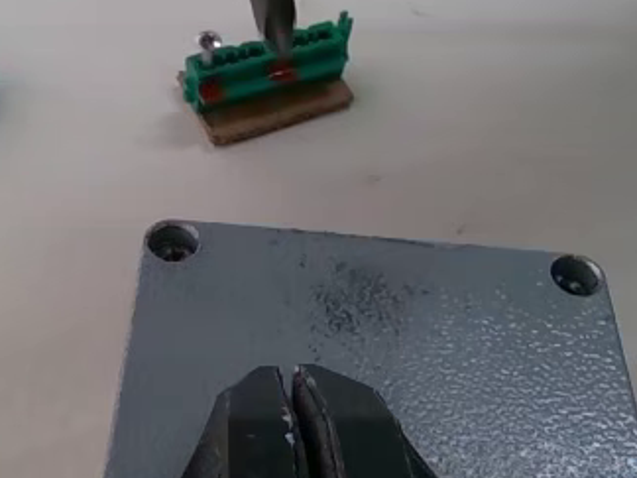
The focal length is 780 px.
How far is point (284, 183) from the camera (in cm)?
20.3
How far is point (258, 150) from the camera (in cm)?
21.1
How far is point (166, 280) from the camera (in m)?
0.115
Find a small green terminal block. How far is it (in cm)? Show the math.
Pixel: (221, 75)
Edge pixels: (183, 86), (347, 44)
Size in pixels = sqrt((347 - 183)^2 + (86 - 44)^2) = 169 px
Real size ≈ 4.6 cm
Depth = focal length * real size / size in pixels = 780 * 4.6 / 169 = 21.2 cm
